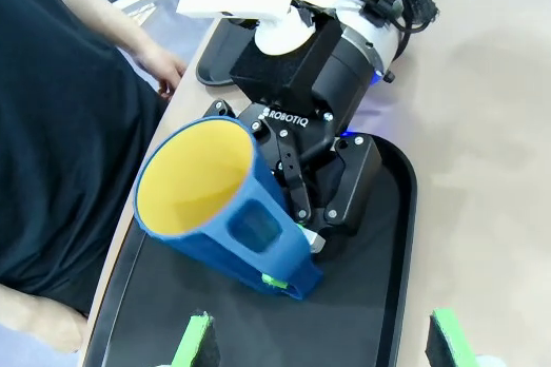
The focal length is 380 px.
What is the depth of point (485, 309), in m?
0.23
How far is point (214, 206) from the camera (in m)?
0.25
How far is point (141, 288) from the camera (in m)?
0.32
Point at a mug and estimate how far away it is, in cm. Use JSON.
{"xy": [220, 217], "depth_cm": 17.8}
